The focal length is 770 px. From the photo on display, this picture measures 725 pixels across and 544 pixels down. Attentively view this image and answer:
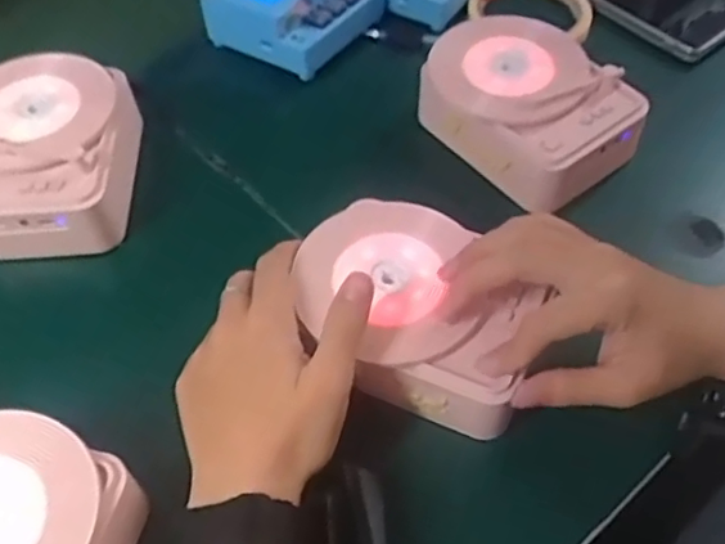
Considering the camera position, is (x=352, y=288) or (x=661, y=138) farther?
(x=661, y=138)

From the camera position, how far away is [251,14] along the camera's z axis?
544 mm

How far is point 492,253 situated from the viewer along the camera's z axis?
14.48 inches

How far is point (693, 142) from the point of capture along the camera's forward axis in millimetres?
514

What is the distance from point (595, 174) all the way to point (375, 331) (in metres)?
0.196

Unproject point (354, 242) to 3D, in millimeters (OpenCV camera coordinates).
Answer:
(-4, -16, 412)

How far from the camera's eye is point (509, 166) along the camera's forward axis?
0.478 metres

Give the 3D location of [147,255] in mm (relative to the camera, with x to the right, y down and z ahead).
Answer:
(-136, -11, 488)

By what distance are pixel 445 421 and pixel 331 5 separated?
1.068 ft

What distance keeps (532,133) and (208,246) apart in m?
0.215

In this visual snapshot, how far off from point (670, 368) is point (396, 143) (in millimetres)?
284

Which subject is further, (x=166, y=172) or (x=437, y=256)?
(x=166, y=172)

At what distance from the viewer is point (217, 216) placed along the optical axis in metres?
0.498

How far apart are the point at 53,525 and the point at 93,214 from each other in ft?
0.612

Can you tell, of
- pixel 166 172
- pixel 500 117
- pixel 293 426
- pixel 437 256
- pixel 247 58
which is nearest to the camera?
pixel 293 426

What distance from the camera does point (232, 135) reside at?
54.0cm

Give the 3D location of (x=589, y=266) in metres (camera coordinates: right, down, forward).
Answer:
(0.106, -0.002, 0.356)

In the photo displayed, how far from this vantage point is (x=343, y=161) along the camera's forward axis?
559mm

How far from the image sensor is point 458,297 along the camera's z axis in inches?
14.35

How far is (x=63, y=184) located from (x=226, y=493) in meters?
0.221

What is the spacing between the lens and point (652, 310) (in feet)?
1.138

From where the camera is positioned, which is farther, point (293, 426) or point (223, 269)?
point (223, 269)

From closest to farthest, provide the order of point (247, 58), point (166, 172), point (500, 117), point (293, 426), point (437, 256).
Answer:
point (293, 426) → point (437, 256) → point (500, 117) → point (166, 172) → point (247, 58)
